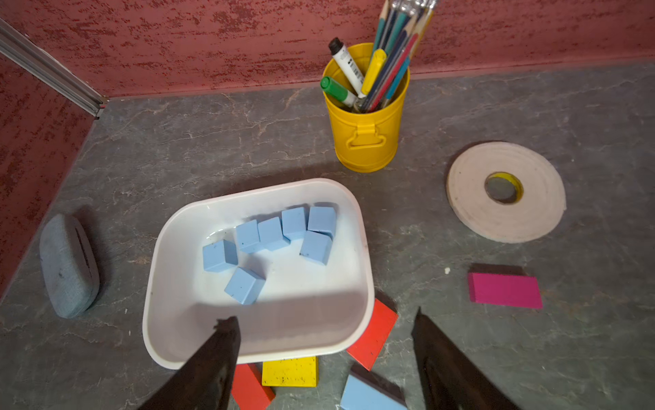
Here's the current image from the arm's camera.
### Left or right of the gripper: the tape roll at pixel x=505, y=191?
For the tape roll at pixel x=505, y=191, it's right.

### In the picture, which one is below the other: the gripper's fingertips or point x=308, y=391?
In the picture, point x=308, y=391 is below the gripper's fingertips.

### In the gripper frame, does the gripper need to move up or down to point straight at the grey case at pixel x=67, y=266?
In gripper coordinates, the vertical direction toward the grey case at pixel x=67, y=266 is down.

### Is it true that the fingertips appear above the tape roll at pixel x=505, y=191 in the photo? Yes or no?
No.

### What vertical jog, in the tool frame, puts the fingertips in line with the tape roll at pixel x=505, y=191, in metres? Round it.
The up/down move of the end effector in its own frame that lines it up with the tape roll at pixel x=505, y=191 is 0.03 m down.

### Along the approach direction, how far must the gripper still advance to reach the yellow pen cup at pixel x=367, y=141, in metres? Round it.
0.20 m.

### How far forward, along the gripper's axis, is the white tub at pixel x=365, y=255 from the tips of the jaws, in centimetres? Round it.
Still 12 cm.

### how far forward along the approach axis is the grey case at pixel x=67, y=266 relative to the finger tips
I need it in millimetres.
182 mm or so.

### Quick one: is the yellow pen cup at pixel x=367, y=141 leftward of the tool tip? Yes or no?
No.

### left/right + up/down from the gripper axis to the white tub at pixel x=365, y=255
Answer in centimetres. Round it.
The sideways and vertical offset from the gripper's axis to the white tub at pixel x=365, y=255 is 4 cm to the right and 6 cm down.

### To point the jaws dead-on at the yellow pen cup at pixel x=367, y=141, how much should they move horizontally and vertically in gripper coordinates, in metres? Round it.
It's 0.05 m to the right and 0.03 m up in the gripper's frame.

